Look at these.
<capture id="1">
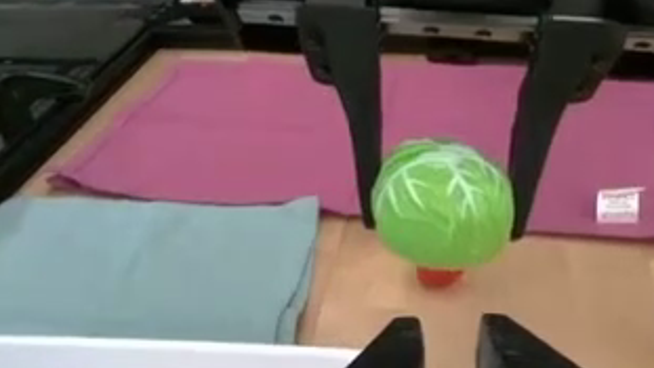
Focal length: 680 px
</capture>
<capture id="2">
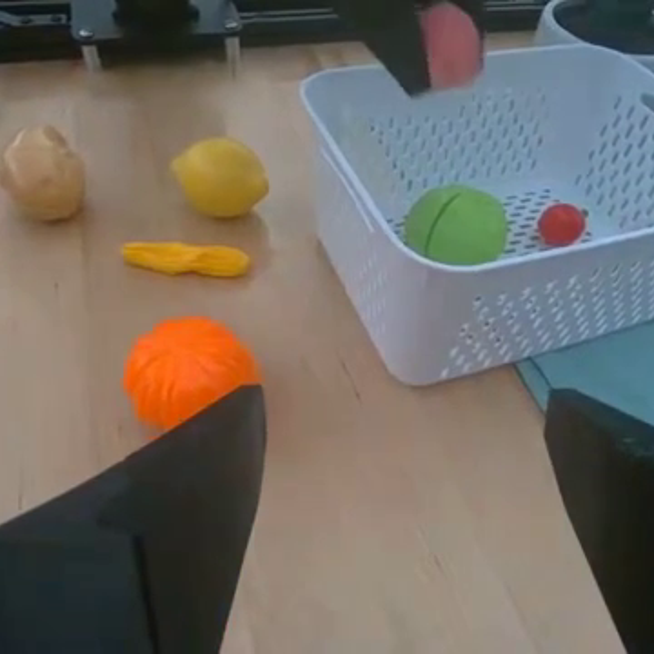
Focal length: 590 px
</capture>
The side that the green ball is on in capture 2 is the right.
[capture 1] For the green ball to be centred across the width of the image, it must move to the left.
